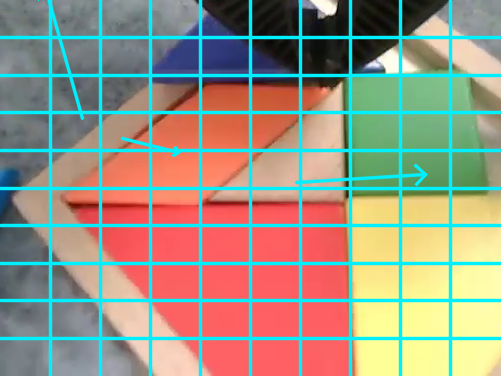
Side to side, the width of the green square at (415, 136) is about 3.6 centimeters.
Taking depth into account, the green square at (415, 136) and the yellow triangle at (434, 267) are 3.4 centimeters apart.
